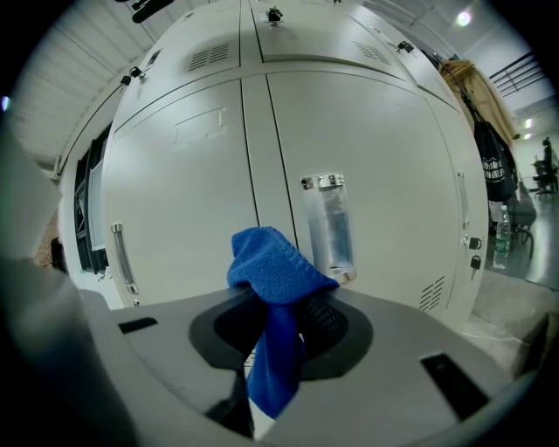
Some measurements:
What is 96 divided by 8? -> 96 divided by 8 is 12.
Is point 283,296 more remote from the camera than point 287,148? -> no
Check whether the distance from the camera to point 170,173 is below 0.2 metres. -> yes
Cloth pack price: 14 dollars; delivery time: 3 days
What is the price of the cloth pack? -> 14 dollars
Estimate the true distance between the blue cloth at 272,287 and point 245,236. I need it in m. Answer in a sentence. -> In the real scene, the blue cloth at 272,287 and point 245,236 are separated by 0.052 metres, point to point.
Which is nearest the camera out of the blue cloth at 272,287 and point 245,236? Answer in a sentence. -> When the blue cloth at 272,287 and point 245,236 are compared by distance to the camera, the closer is the blue cloth at 272,287.
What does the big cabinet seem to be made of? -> It seems to be made of painted metal.
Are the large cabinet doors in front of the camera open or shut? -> The large cabinet doors are shut.
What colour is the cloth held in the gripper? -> The cloth is blue.
